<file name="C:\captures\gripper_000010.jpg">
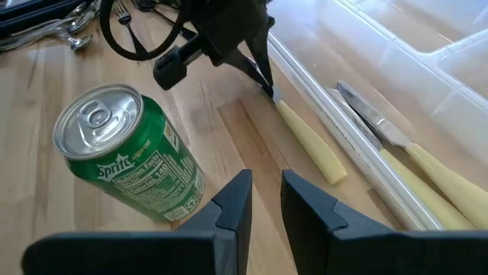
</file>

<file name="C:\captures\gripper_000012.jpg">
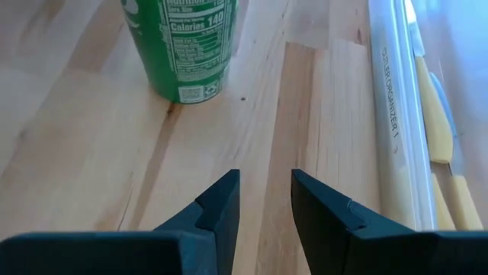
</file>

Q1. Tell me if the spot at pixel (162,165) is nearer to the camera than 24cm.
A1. Yes

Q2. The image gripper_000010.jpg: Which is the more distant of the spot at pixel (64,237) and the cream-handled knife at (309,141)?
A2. The cream-handled knife at (309,141)

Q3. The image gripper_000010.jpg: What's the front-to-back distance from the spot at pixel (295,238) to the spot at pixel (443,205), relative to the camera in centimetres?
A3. 10.5cm

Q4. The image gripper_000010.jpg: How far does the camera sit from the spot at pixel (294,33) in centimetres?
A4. 35.3cm

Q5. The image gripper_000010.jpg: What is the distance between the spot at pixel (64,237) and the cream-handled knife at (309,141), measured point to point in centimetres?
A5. 24.4cm

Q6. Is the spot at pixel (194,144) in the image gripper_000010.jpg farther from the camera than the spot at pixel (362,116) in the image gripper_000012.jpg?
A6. Yes

